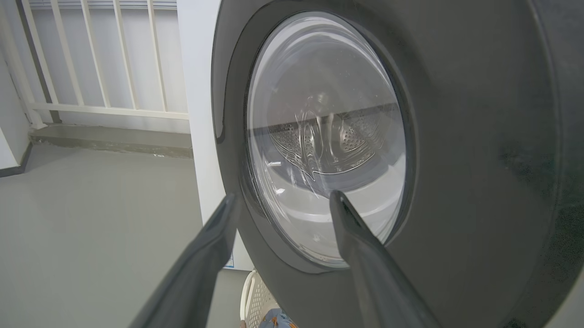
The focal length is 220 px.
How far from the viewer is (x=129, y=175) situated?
1.058 metres

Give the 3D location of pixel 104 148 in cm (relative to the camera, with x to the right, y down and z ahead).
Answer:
(-104.9, -6.4, 126.0)

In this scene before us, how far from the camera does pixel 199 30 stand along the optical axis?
1.246ft

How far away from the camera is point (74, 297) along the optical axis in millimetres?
534

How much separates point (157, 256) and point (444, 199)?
2.538ft

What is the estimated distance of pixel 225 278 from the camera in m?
0.618

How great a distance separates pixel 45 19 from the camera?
108.3cm

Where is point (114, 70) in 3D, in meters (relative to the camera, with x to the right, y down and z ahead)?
(-0.948, -0.486, 1.197)

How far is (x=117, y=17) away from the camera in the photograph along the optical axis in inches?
41.93

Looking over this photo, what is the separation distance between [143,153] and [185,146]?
0.771ft

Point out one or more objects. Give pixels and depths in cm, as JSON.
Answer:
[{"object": "white railing", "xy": [91, 54], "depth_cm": 115.8}]

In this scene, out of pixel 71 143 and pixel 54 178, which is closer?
pixel 54 178

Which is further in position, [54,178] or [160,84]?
[160,84]

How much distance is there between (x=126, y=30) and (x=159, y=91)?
323 mm

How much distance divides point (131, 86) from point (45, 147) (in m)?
0.617

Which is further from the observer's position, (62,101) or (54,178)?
(62,101)

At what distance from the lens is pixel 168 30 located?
1100 mm

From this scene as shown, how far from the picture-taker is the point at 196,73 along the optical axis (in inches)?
16.05
